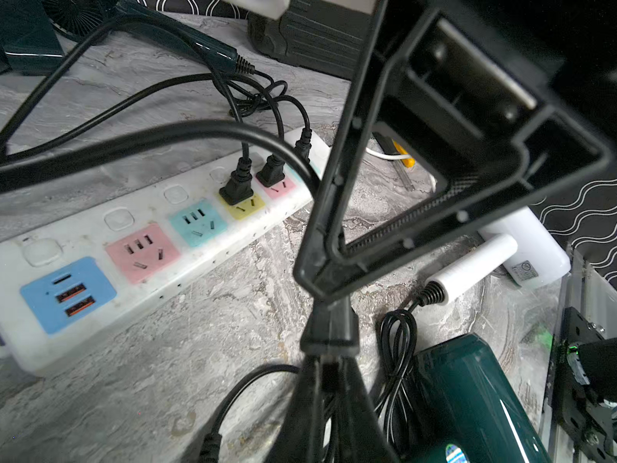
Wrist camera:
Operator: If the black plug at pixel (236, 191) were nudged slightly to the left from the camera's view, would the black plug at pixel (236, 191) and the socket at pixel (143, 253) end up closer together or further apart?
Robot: Closer together
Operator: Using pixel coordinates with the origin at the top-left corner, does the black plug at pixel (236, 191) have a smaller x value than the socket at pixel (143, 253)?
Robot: No
